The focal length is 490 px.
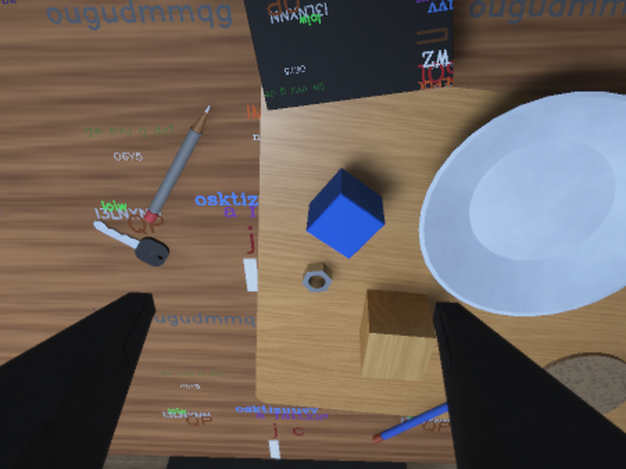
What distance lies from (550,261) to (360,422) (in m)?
0.234

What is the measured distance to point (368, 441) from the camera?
47.4 cm

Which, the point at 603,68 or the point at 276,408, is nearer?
the point at 603,68

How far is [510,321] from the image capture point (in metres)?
0.374

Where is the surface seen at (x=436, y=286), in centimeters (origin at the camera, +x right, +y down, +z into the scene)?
(9.2, 3.9, 35.9)

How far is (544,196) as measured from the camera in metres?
0.307

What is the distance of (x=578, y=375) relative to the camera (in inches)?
15.69

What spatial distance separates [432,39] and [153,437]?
0.447 metres

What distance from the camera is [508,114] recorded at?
0.259m

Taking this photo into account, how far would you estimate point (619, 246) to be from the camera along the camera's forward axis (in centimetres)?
31.5

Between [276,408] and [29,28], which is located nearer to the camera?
[29,28]

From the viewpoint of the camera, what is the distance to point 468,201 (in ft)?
1.021

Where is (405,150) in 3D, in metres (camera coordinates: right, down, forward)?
(0.058, -0.052, 0.299)

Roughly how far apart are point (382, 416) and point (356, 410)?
2.7 centimetres

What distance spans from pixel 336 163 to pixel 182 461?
4.774 feet

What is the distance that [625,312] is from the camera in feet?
1.191
